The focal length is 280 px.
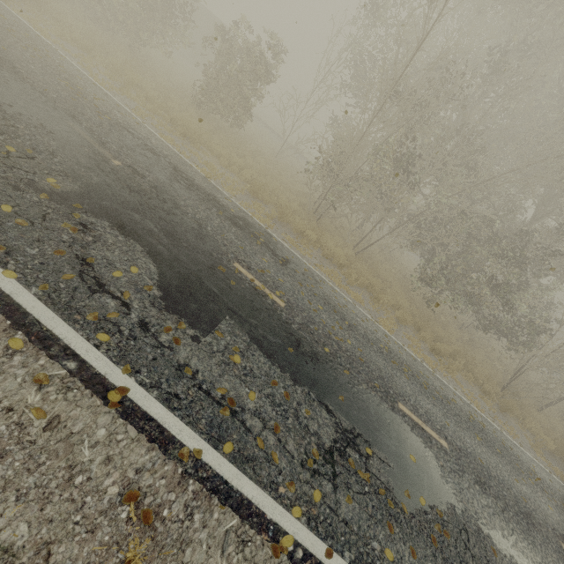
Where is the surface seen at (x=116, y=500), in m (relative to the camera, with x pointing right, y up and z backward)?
(-1.55, -2.05, -2.64)

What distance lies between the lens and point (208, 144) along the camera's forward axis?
13055mm

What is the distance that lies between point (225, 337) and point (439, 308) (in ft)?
59.3

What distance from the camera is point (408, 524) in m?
4.27

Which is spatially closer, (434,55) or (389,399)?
(389,399)

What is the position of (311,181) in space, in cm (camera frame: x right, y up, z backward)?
(148, 501, -1412)

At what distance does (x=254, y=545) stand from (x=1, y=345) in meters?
3.40

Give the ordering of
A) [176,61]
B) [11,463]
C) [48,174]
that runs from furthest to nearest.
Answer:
[176,61], [48,174], [11,463]

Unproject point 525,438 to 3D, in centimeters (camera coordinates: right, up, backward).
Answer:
(986, -633, -1141)

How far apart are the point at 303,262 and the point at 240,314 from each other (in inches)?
188

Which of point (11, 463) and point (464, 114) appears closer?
point (11, 463)

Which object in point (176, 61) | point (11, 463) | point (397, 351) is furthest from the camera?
point (176, 61)

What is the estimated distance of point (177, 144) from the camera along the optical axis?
1052cm

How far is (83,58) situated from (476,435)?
61.4 feet

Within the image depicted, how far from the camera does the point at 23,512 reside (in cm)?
226

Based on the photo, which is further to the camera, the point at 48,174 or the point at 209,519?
the point at 48,174

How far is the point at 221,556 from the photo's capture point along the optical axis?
2.81 m

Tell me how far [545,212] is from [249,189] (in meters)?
15.3

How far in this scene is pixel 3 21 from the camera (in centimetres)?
839

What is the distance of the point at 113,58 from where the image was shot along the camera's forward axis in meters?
12.2

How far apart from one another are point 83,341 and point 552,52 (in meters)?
22.1

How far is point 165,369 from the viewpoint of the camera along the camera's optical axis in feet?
12.1

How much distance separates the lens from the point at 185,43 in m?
16.7
